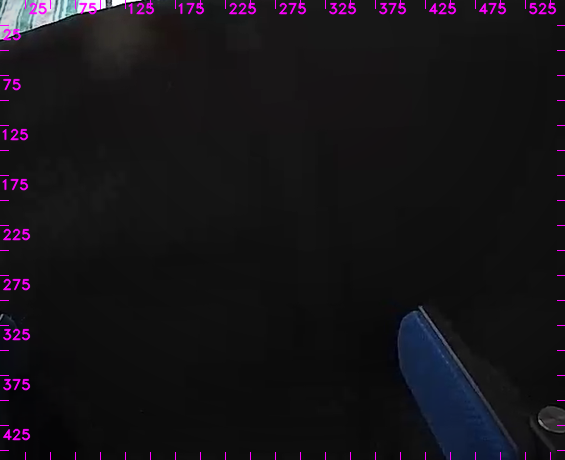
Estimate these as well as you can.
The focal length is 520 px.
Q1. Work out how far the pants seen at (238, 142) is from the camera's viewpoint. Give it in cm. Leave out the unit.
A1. 13.8

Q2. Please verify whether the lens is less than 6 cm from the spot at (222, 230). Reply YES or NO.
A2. NO

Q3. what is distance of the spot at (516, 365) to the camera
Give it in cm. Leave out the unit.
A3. 11.1

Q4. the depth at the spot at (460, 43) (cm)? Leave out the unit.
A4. 15.4

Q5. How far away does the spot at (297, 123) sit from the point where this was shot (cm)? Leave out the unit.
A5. 14.1

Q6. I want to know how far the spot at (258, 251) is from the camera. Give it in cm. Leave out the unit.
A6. 12.5

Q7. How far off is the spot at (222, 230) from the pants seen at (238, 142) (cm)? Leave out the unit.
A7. 2.6

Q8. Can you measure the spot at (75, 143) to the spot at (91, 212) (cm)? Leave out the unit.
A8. 2.4

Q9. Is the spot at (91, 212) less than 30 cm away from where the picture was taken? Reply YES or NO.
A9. YES

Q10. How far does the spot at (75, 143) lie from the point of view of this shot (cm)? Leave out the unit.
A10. 13.9

